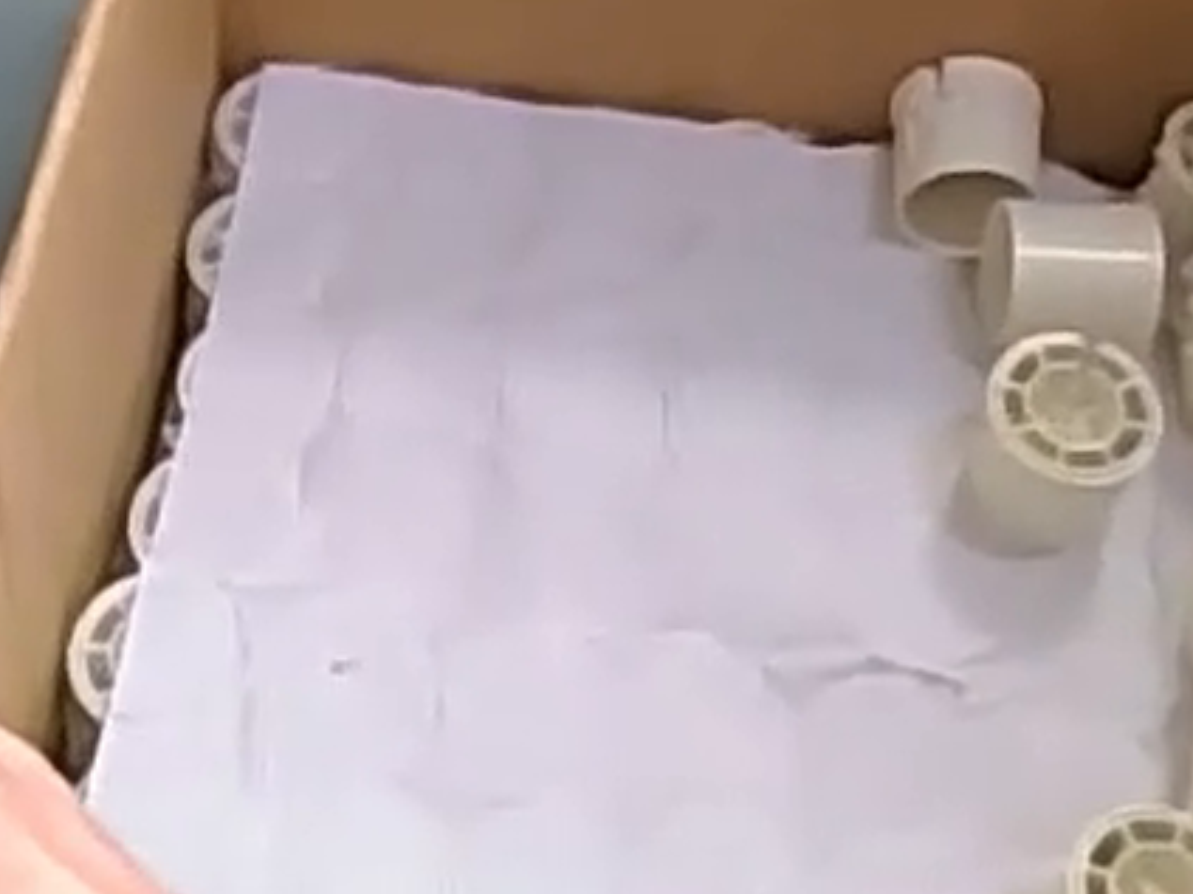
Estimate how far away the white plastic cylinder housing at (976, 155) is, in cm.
81.8
